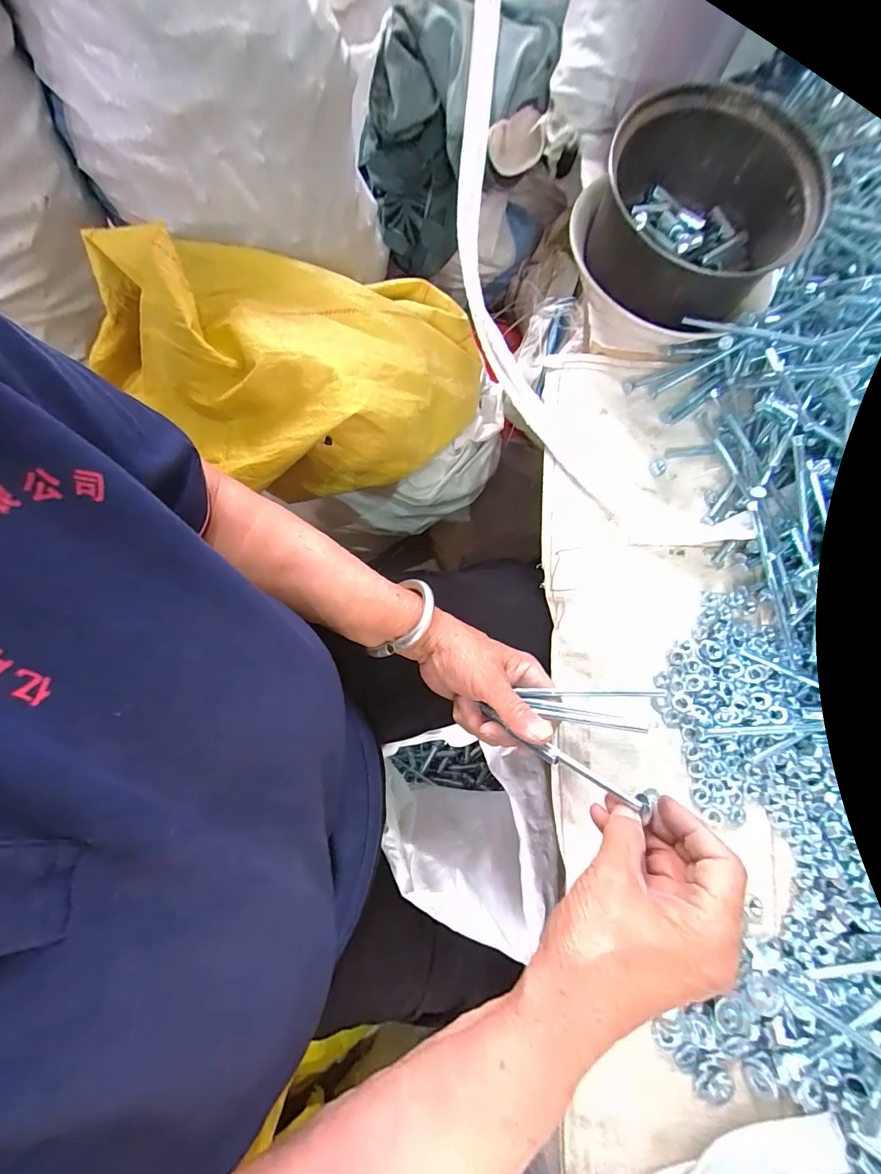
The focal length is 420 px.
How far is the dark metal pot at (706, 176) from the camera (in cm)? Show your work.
Opposite edges: (686, 83), (686, 333)
True size ≈ 21.1 cm
Apparent size = 333 - 83 = 250 px
Distance = focal length · true size / apparent size = 420 · 21.1 / 250 = 35.4 cm
